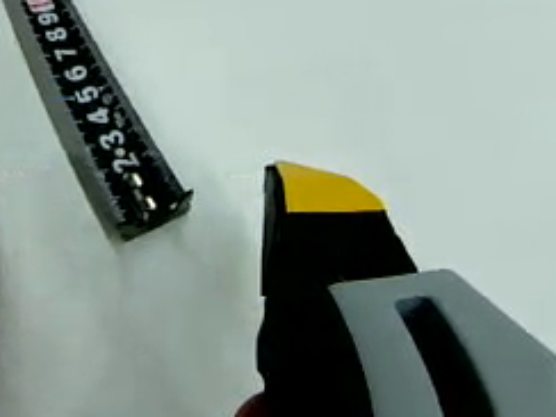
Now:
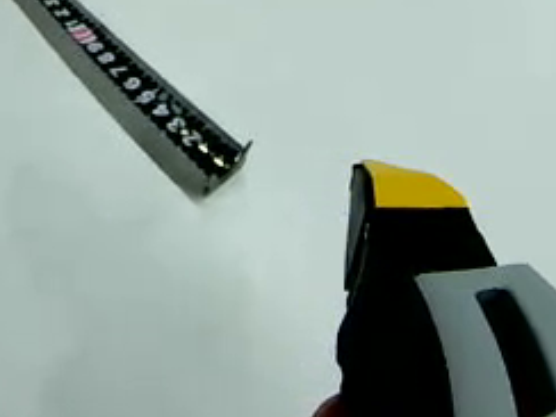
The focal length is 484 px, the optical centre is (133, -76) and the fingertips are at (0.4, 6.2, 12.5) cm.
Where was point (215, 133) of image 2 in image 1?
[157, 164]
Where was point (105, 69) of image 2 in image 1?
[49, 49]
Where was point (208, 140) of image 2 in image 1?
[146, 170]
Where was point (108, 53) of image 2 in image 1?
[60, 29]
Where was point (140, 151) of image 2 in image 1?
[66, 163]
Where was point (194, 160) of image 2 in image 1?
[117, 194]
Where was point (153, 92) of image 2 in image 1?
[98, 90]
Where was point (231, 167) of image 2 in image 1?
[165, 213]
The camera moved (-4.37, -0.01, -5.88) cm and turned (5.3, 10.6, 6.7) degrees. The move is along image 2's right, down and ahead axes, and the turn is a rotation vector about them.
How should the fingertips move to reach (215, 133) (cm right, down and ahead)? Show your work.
Match in image 1: (157, 164)
Lens distortion: significant, but it mostly cancels in the depth
Corrected for the turn = (157, 164) rotated by (-5.3, -10.6, -6.7) degrees = (98, 224)
Parallax in x = 98 - 215 = -117 px
Pixels from centre = 98 - 133 = -35 px
Depth = (focal length * move right - pixels from centre * move ahead) / parallax = (484 * (-4.37) - (-35) * (-5.88)) / (-117) = (-2115.08 - 205.8) / (-117) = -2320.88 / (-117) = 19.8 cm
Right of the camera ≈ 3.7 cm
Down from the camera ≈ 9.3 cm
From the fingertips = (right, down, depth) - fingertips = (3.7, 9.3, 19.8) - (0.4, 6.2, 12.5) = (3.3, 3.1, 7.3) cm
Between the fingers? no
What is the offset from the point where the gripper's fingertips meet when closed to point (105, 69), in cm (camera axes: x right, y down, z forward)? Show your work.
Match in image 1: (49, 49)
Lens distortion: small
Corrected for the turn = (49, 49) rotated by (-5.3, -10.6, -6.7) degrees = (-32, 121)
Parallax in x = -32 - 105 = -137 px
Pixels from centre = -32 - 133 = -165 px
Depth = (focal length * move right - pixels from centre * move ahead) / parallax = (484 * (-4.37) - (-165) * (-5.88)) / (-137) = (-2115.08 - 970.2) / (-137) = -3085.28 / (-137) = 22.5 cm
Right of the camera ≈ -1.3 cm
Down from the camera ≈ 7.0 cm
From the fingertips = (right, down, depth) - fingertips = (-1.3, 7.0, 22.5) - (0.4, 6.2, 12.5) = (-1.7, 0.8, 10.0) cm
Between the fingers? no
